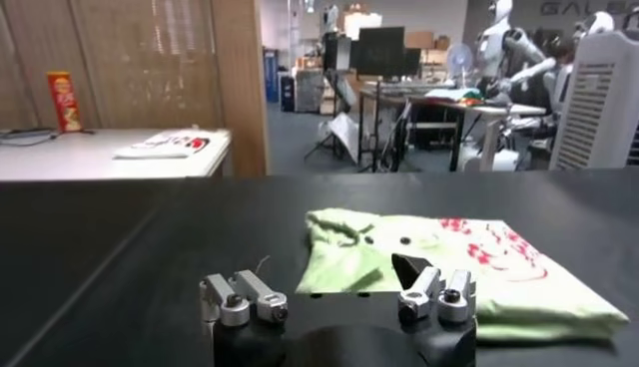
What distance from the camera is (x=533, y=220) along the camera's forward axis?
54.6 centimetres

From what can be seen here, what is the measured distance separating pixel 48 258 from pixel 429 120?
4.202m

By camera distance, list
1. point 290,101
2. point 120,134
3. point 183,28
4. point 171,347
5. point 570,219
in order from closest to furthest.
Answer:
point 171,347
point 570,219
point 120,134
point 183,28
point 290,101

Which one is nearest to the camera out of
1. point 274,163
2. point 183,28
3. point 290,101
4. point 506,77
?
point 183,28

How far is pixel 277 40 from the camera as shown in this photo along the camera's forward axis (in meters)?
7.052

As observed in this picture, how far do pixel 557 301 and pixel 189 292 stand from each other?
0.385m

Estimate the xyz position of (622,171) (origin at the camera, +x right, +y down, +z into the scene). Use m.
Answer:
(0.725, -0.033, 0.778)

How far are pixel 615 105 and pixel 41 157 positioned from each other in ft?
6.262

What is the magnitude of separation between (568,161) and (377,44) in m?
1.375

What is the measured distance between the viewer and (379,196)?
2.083ft

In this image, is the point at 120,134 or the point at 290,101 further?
the point at 290,101

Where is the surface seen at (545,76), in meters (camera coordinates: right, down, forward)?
(1.417, -0.680, 2.037)

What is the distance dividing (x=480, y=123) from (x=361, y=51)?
197.0 centimetres

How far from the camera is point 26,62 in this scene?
4.187 ft

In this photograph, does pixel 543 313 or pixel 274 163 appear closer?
pixel 543 313

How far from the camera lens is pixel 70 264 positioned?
1.379 feet

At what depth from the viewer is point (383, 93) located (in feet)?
8.907

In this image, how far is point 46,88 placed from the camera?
1.309 m

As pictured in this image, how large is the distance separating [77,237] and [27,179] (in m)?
0.395

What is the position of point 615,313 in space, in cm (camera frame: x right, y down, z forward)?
(27.5, 12.0, 30.2)

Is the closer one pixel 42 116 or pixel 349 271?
pixel 349 271

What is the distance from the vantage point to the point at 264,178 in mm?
725

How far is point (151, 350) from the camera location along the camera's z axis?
297 millimetres
